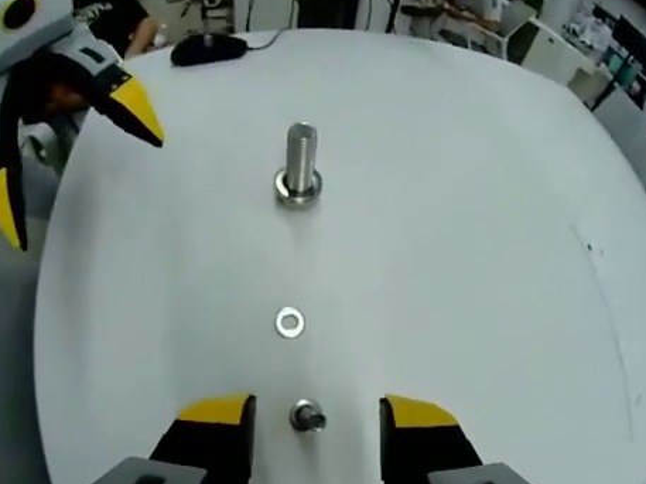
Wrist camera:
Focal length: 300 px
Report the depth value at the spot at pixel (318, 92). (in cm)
31.8 centimeters.
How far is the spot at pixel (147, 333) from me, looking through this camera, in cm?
17.0 centimeters.
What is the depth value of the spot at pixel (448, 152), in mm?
293 millimeters.
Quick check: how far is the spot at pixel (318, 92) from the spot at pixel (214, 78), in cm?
13.5 centimeters.
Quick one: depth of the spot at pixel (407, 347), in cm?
18.8 centimeters.
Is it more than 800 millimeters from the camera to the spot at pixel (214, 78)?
No.
